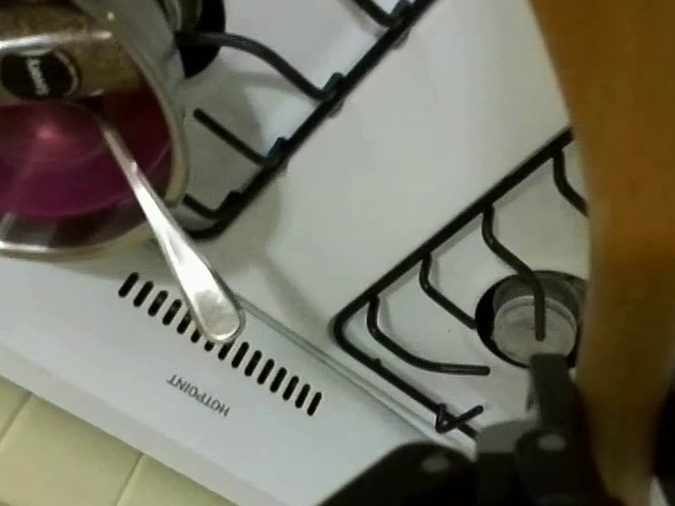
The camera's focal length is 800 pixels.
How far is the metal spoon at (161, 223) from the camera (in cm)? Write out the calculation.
Real span ≈ 12.0 cm
Edges: (98, 121), (234, 341)
Span in pixels = √((234 − 98)² + (341 − 121)²) = 259 px
Depth = focal length × real span ÷ span in pixels = 800 × 12.0 ÷ 259 = 37.1 cm
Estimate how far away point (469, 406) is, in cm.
61.4
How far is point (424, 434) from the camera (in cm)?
63.0
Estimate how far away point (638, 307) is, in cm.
13.5
